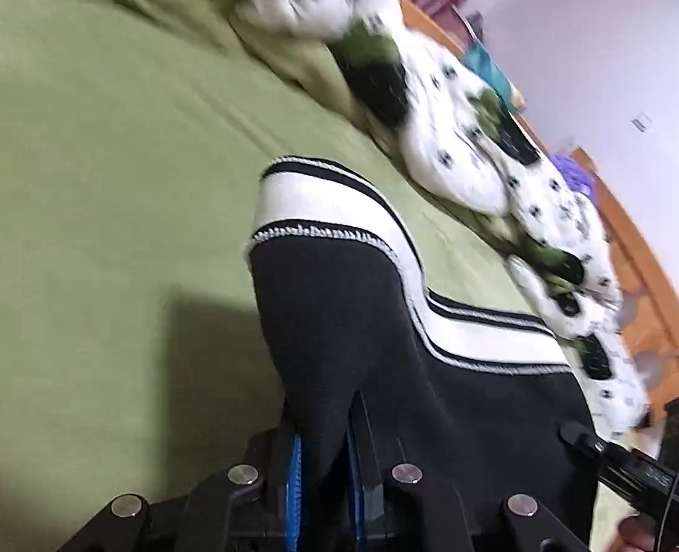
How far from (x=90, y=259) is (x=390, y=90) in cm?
57.6

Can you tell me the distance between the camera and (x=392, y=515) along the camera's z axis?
6.5cm

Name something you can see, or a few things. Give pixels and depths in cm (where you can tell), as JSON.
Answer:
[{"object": "green bedspread", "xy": [18, 220], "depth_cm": 17.5}, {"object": "pants", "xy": [482, 387]}]

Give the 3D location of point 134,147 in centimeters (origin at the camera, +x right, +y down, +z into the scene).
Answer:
(-17.4, -11.4, 27.9)

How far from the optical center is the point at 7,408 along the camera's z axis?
12.0 cm

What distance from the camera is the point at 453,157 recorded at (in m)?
0.67

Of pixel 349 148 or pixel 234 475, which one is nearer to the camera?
pixel 234 475

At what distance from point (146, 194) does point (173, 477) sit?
20.5 centimetres

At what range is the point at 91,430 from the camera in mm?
147

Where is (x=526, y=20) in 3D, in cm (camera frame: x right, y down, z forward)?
(115.7, -158.1, 172.1)

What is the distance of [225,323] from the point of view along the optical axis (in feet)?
0.80

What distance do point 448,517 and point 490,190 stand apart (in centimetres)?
76.3

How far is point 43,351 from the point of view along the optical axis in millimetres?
151

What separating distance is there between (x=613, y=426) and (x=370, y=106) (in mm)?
955

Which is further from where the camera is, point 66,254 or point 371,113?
point 371,113

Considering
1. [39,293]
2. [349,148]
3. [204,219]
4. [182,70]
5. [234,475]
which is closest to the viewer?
[234,475]

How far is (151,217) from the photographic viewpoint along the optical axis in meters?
0.25

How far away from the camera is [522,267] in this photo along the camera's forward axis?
0.80 metres
